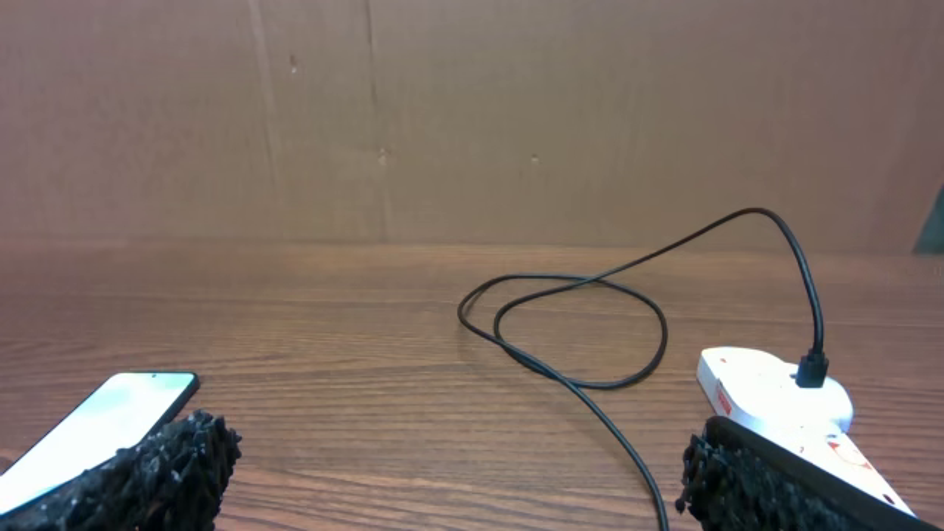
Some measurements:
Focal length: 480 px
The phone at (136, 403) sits 37.1 centimetres from the gripper's fingertips.
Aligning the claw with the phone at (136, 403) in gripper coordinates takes 25.2 centimetres to the left and 17.4 centimetres down.
